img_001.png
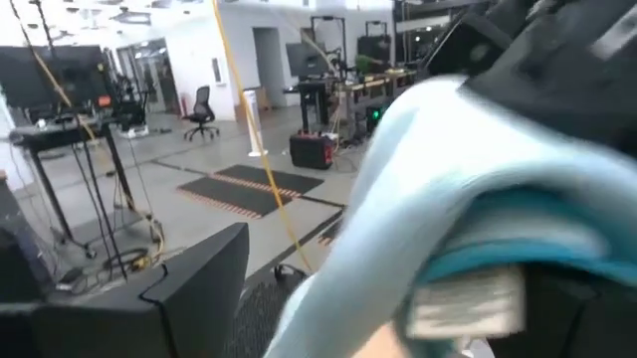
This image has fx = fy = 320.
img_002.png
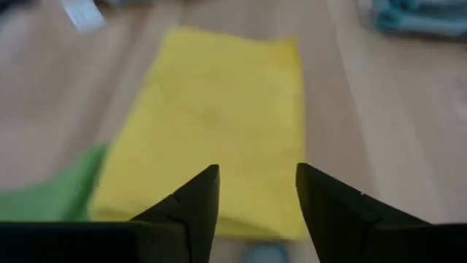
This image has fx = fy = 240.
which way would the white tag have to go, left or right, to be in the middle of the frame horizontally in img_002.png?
right
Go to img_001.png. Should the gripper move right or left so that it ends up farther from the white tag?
left
